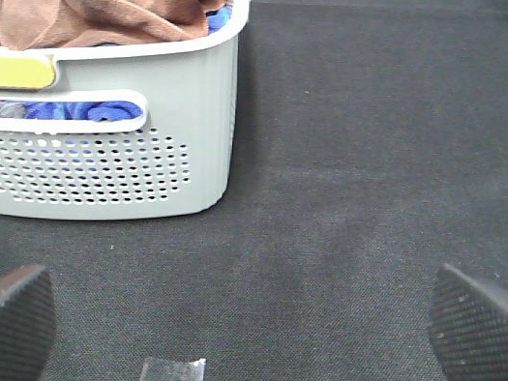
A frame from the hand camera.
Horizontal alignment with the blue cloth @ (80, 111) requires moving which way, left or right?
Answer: left
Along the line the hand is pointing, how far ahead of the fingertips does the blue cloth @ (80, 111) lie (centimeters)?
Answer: about 22.2 cm
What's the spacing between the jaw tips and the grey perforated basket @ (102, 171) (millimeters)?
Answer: about 279 mm
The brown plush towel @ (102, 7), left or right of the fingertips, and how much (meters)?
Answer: left by 0.124 m
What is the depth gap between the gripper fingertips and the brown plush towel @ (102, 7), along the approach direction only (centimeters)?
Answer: about 36.5 cm
